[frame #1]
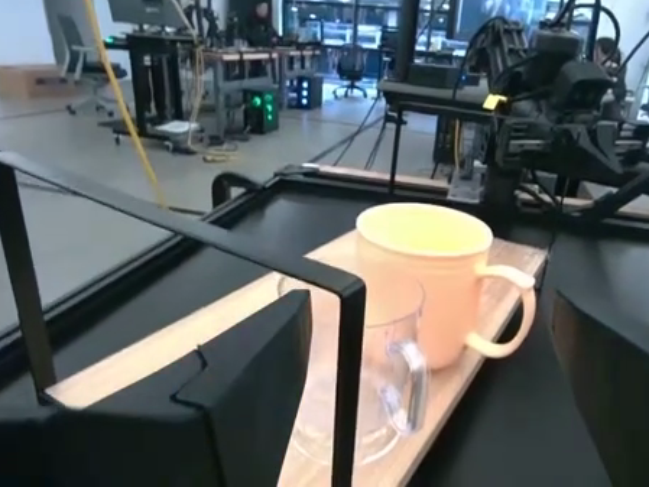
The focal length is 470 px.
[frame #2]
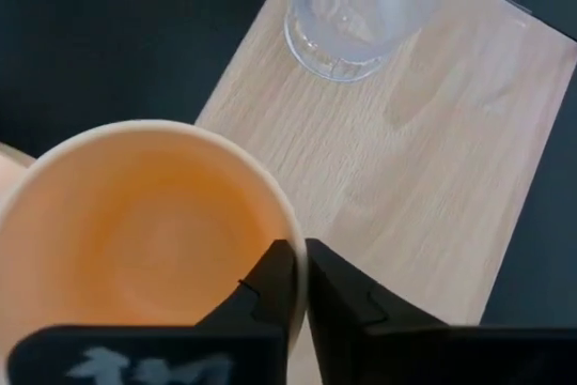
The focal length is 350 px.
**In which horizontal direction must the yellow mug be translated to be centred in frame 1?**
left

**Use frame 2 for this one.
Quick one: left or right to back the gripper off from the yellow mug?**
right

